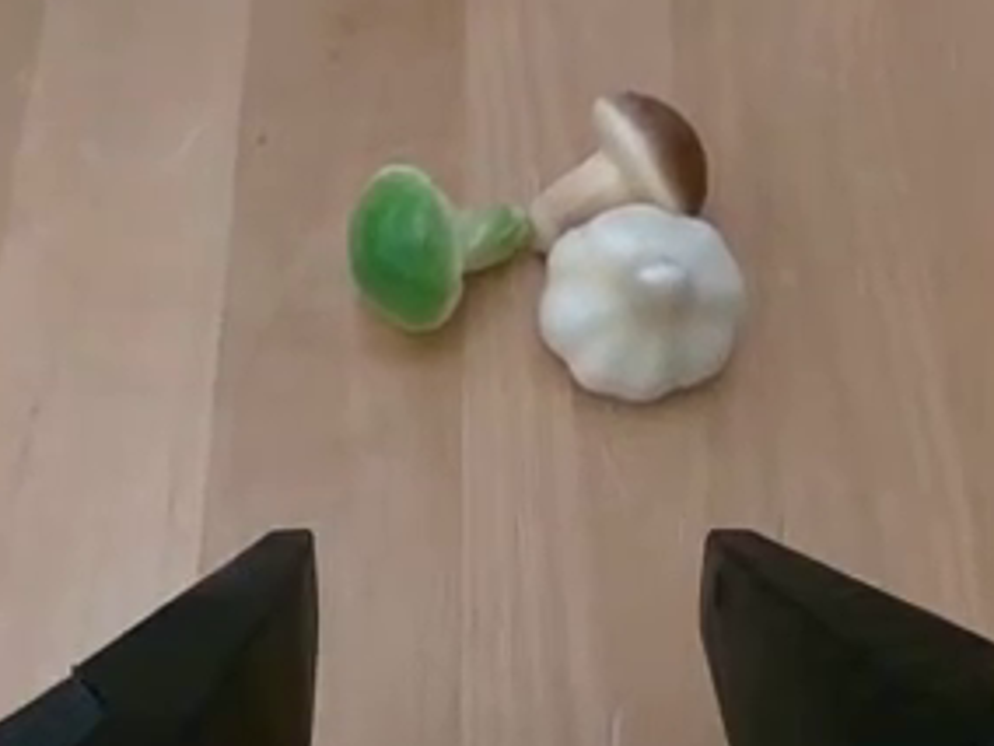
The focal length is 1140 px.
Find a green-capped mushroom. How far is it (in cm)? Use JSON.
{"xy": [421, 246], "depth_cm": 20.5}
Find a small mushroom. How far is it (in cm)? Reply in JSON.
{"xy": [649, 162], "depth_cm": 20.9}
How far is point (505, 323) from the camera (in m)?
0.223
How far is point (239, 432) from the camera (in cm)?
21.5
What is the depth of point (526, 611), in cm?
20.1
